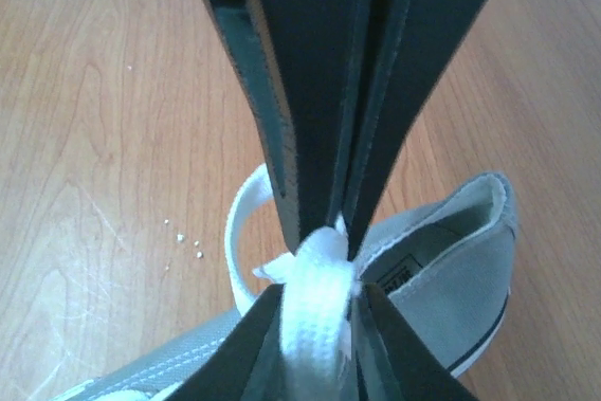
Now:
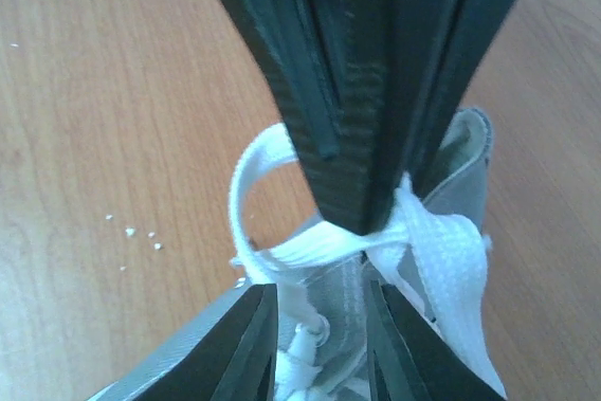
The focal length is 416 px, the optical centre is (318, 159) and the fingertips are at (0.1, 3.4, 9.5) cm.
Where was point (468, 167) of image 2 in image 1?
[482, 233]
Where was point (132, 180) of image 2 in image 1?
[192, 193]
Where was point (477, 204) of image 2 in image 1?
[503, 273]
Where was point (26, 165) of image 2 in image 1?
[115, 167]
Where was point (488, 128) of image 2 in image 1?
[507, 196]
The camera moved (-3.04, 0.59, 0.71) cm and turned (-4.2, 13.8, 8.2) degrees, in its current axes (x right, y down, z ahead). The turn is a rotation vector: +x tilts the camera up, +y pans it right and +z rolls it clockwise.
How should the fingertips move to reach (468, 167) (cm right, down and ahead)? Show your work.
Same point in image 1: (482, 233)
Lens distortion: small
Corrected for the turn = (482, 233) rotated by (4.2, -13.8, -8.2) degrees = (380, 183)
Disparity in x = 380 - 468 = -88 px
Pixels from centre = 380 - 318 = 62 px
Depth = (focal length * move right - pixels from centre * move ahead) / disparity = (416 * (-3.04) - 62 * 0.71) / (-88) = (-1264.64 - 44.02) / (-88) = -1308.66 / (-88) = 14.9 cm
Right of the camera = (x - centre x) * depth / focal length = (468 - 318) * 14.9 / 416 = 5.4 cm
Down from the camera = (y - centre y) * depth / focal length = (167 - 159) * 14.9 / 416 = 0.3 cm
From the fingertips = (right, down, depth) - fingertips = (5.4, 0.3, 14.9) - (0.1, 3.4, 9.5) = (5.3, -3.1, 5.4) cm
Between the fingers? no
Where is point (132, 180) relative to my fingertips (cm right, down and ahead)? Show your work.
Same point in image 1: (192, 193)
Lens distortion: small
Corrected for the turn = (192, 193) rotated by (4.2, -13.8, -8.2) degrees = (78, 192)
Disparity in x = 78 - 132 = -54 px
Pixels from centre = 78 - 318 = -240 px
Depth = (focal length * move right - pixels from centre * move ahead) / disparity = (416 * (-3.04) - (-240) * 0.71) / (-54) = (-1264.64 - (-170.4)) / (-54) = -1094.24 / (-54) = 20.3 cm
Right of the camera = (x - centre x) * depth / focal length = (132 - 318) * 20.3 / 416 = -9.1 cm
Down from the camera = (y - centre y) * depth / focal length = (180 - 159) * 20.3 / 416 = 1.0 cm
From the fingertips = (right, down, depth) - fingertips = (-9.1, 1.0, 20.3) - (0.1, 3.4, 9.5) = (-9.2, -2.4, 10.8) cm
Between the fingers? no
